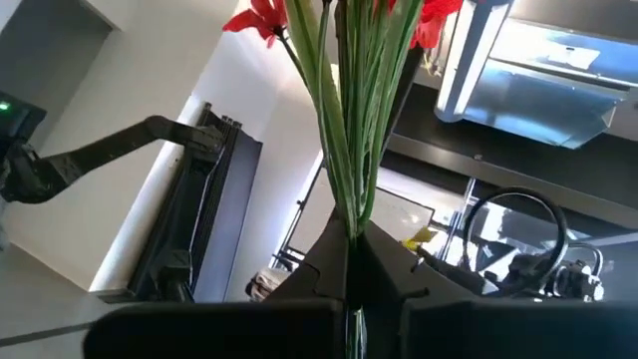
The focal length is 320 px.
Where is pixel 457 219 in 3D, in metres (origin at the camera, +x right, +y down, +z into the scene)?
(1.301, 0.385, 3.161)

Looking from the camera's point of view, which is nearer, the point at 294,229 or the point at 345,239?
the point at 345,239

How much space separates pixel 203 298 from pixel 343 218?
3.277 metres

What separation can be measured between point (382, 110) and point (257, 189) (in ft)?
11.209

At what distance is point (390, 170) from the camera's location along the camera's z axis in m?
3.323

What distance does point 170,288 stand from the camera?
0.601m

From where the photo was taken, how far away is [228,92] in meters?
2.891

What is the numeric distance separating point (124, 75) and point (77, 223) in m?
1.268

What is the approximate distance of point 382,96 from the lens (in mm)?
96

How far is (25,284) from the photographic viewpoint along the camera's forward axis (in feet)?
7.381

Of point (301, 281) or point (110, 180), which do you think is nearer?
point (301, 281)

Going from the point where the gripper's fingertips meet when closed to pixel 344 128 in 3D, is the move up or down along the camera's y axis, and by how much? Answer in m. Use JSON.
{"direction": "up", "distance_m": 0.034}

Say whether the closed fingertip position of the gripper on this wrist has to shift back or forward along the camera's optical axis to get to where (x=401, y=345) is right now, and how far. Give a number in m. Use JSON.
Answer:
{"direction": "back", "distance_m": 0.050}

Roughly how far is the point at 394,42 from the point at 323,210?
328.7cm

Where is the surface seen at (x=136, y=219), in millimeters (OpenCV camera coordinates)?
(-1542, 321, 2623)

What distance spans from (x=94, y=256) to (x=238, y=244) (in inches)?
49.81

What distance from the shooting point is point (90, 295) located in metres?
2.539

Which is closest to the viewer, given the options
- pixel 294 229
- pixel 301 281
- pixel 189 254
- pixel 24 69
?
pixel 301 281

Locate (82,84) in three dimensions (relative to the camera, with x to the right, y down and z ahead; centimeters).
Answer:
(-203.2, -80.8, 267.7)

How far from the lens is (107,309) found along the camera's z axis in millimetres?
2459

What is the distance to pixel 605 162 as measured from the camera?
2908mm

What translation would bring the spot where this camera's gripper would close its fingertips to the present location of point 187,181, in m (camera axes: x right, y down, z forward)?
(-0.307, -0.016, 0.591)

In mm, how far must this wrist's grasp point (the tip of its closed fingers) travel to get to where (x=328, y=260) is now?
36

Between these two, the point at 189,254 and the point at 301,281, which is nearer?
the point at 301,281

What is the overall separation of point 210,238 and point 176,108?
1.176 metres

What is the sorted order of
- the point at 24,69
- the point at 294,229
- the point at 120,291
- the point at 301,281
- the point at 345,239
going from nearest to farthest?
the point at 301,281
the point at 345,239
the point at 24,69
the point at 120,291
the point at 294,229

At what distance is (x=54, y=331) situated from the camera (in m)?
1.886
